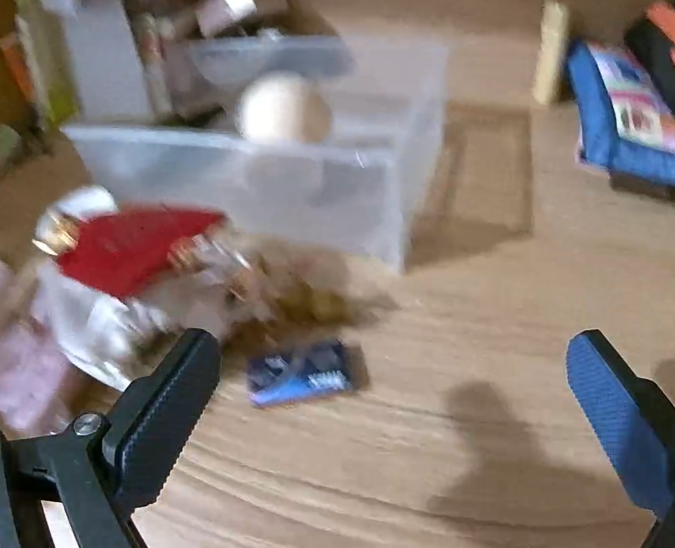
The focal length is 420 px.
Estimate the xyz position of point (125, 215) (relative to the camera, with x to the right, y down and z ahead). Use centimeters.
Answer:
(-10.3, -2.5, 18.4)

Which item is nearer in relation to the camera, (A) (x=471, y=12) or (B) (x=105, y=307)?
(B) (x=105, y=307)

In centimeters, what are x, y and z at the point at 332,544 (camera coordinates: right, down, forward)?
(-0.6, 10.9, 14.5)

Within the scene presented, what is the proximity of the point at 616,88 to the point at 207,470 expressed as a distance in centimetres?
35.0

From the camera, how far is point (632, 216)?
0.795 ft

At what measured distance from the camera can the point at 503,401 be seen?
0.582ft

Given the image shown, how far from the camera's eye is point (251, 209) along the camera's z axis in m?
0.25

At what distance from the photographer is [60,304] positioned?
0.571 feet

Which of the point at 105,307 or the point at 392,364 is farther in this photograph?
the point at 392,364

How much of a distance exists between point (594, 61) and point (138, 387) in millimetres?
375

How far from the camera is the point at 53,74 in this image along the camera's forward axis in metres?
0.38

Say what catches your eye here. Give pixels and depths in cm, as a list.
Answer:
- blue packet (306,371): 19.4 cm
- bin (262,173): 21.9 cm
- blue pencil case (637,125): 21.7 cm
- red card (137,242): 17.2 cm

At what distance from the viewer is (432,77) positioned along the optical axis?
237mm

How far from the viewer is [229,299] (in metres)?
0.19

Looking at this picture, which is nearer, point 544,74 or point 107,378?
point 107,378

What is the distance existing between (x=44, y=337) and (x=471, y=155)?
0.32m

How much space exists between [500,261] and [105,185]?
0.29 meters

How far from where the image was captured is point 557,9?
0.898 feet
